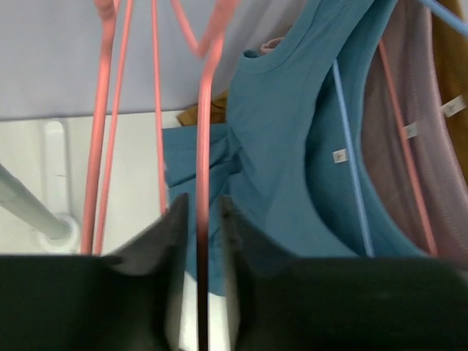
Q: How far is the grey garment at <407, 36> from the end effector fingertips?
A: Approx. 23.0 cm
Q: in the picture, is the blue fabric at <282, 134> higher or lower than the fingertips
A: Higher
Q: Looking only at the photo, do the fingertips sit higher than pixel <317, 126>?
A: No
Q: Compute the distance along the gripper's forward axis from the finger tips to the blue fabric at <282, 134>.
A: Approx. 17.2 cm
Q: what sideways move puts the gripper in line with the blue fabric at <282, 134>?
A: 8.2 cm right
